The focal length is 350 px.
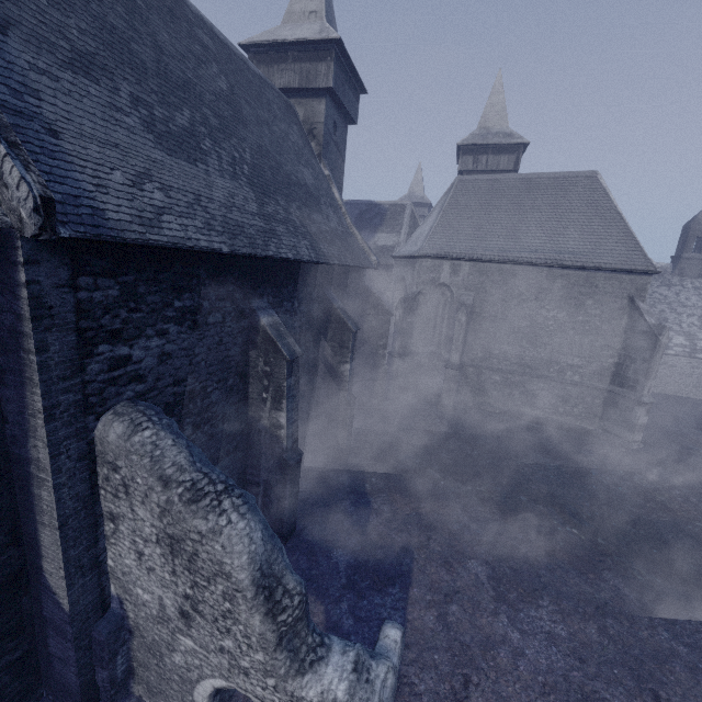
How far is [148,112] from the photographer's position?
610 cm

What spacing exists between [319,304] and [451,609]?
864cm

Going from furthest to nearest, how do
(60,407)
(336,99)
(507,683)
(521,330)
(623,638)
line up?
(521,330) → (336,99) → (623,638) → (507,683) → (60,407)

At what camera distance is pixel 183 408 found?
20.4 feet

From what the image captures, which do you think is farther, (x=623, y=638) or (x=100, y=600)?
(x=623, y=638)

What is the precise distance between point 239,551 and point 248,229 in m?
5.74

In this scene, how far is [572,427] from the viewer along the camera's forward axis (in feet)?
54.4

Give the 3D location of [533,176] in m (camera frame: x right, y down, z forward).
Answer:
(9.50, -9.10, 18.27)

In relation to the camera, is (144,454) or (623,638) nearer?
(144,454)

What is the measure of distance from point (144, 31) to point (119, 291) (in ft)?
19.7

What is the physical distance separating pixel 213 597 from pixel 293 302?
6.87 meters

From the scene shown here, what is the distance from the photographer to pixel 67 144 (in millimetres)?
4320

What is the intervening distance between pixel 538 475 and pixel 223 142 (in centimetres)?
1436

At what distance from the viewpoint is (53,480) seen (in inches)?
169

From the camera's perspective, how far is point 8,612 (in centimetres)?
474

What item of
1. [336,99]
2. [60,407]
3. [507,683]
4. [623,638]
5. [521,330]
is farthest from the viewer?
[521,330]

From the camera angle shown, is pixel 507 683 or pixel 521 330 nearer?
pixel 507 683

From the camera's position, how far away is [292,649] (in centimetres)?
446

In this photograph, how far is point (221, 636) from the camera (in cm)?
446

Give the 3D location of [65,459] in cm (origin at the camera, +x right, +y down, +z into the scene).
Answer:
(-357, 135, 438)

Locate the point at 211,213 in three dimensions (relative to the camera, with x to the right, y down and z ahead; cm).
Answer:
(-250, -246, 628)

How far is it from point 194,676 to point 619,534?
11212 mm

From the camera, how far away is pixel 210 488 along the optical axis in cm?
453
